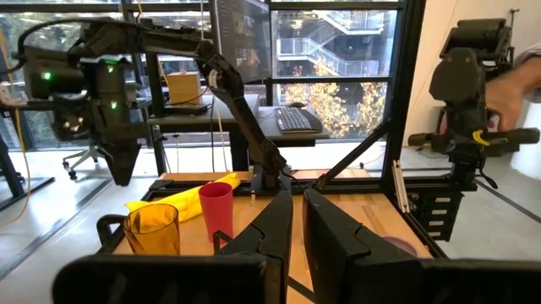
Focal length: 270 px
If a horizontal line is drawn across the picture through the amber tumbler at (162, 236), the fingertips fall above it.
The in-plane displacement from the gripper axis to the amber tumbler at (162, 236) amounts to 20 centimeters left and 23 centimeters down.
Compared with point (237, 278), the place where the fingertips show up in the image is higher.
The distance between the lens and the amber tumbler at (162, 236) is 46 centimeters.
